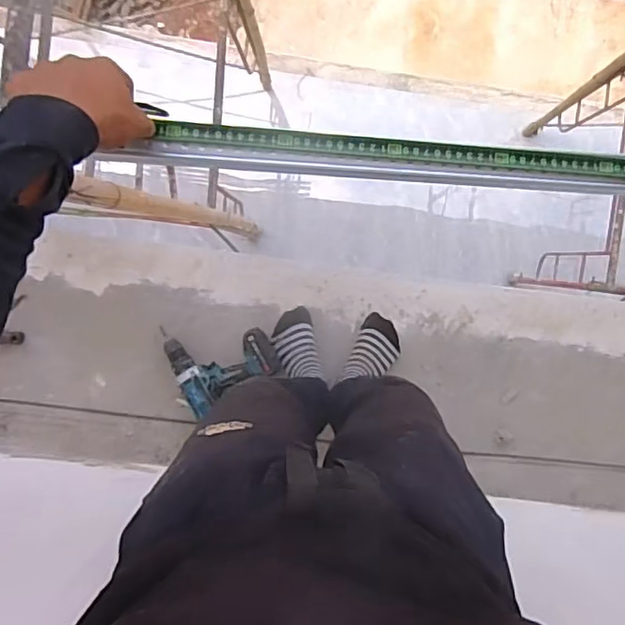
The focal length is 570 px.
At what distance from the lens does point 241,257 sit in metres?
1.32

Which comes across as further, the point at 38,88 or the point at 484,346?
the point at 484,346

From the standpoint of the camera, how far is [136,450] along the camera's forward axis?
4.371 ft

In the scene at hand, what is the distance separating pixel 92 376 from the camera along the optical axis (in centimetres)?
134.5

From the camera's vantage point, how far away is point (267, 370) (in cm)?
124.7

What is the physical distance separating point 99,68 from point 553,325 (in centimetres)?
118.8

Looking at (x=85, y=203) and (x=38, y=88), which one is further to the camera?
(x=85, y=203)

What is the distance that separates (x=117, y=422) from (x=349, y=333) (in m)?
0.54

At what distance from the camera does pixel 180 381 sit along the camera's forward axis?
4.217 ft

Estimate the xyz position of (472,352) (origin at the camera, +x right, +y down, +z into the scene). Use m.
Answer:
(0.387, 0.089, 1.342)

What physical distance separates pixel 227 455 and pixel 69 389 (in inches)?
34.96

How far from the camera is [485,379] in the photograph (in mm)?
1346

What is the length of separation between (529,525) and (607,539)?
0.555ft

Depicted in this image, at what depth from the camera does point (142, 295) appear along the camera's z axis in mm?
1339

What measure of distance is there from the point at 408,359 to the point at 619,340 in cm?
51.1

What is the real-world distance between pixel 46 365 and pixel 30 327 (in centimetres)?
8.8

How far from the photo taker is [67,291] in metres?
1.33

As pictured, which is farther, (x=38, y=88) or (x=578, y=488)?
(x=578, y=488)

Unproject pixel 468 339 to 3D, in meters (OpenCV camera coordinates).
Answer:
(0.374, 0.058, 1.336)

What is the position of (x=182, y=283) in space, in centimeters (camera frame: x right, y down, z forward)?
(-28.3, -7.5, 133.4)

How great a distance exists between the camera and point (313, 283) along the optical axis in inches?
52.03

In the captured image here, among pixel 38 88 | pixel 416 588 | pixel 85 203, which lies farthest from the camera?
pixel 85 203

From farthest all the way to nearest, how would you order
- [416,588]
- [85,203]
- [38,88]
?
[85,203] → [38,88] → [416,588]
